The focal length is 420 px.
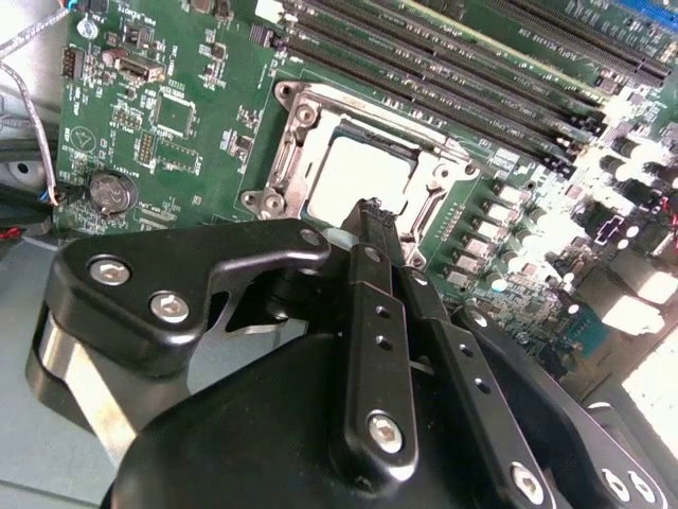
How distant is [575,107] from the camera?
0.184 metres

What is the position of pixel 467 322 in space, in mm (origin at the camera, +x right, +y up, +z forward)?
(36, -19, 115)

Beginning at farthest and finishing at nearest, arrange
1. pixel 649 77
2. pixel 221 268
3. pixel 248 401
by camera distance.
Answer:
pixel 649 77 > pixel 221 268 > pixel 248 401

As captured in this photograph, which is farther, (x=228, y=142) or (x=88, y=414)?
(x=228, y=142)

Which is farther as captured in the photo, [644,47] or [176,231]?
[644,47]

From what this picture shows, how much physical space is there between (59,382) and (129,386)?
0.068 ft

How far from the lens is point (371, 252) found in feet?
0.415

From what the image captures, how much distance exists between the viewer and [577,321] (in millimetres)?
241

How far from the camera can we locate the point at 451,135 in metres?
0.195

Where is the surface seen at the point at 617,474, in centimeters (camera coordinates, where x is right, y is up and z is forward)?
(5.4, -4.3, 8.1)

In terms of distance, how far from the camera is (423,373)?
0.090 metres

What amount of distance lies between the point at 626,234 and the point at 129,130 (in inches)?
9.70

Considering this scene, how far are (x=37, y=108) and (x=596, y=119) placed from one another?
10.50 inches

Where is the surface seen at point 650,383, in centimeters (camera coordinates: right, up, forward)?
(15.2, -6.4, 20.2)

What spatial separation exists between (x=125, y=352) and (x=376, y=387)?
1.65 inches

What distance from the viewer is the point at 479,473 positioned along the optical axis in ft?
0.220

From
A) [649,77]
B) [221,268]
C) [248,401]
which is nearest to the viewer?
[248,401]

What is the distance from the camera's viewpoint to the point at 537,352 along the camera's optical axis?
0.256 metres

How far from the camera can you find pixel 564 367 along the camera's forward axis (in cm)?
23.4

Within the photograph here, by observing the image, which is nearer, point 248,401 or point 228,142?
point 248,401

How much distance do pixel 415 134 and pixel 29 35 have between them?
0.494ft

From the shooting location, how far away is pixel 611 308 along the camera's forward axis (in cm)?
20.5

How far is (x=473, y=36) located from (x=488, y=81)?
0.064 ft
